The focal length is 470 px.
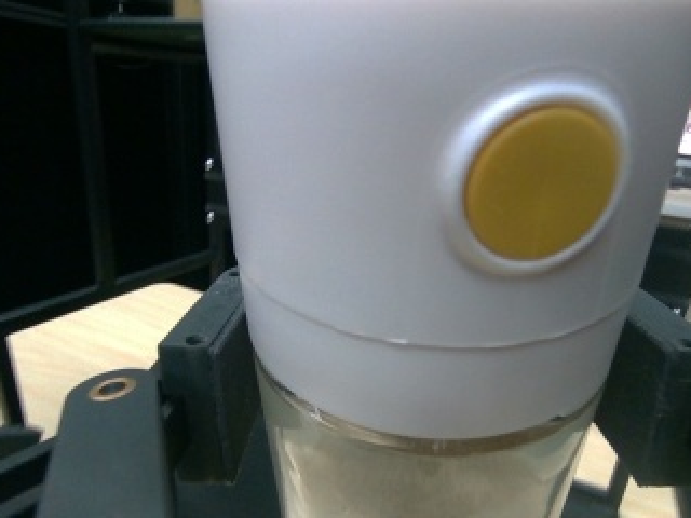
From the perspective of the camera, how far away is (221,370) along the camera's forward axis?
2.87 inches

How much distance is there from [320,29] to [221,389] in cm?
5.4

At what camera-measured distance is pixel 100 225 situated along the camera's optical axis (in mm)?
332

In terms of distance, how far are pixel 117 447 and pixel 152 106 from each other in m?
1.52

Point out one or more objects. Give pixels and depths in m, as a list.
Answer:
- white lid (435,184): 0.046 m
- round yellow button (543,182): 0.046 m

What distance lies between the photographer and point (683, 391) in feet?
0.22

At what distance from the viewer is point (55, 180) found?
49.48 inches

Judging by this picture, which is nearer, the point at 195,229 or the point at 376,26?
the point at 376,26

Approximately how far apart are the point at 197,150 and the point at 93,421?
144.3 centimetres

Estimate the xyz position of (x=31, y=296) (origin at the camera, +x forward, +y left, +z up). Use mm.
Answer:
(1262, 814, -98)

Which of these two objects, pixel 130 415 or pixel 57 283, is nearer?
pixel 130 415

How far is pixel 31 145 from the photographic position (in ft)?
3.90

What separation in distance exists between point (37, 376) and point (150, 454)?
0.41 m

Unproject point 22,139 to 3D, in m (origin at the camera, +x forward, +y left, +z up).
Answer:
(1.170, 0.775, 0.289)

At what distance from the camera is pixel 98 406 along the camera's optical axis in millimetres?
66

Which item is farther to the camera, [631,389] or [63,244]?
[63,244]

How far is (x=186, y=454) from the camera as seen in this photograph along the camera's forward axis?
7.7cm

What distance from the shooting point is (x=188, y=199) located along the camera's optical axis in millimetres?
1432
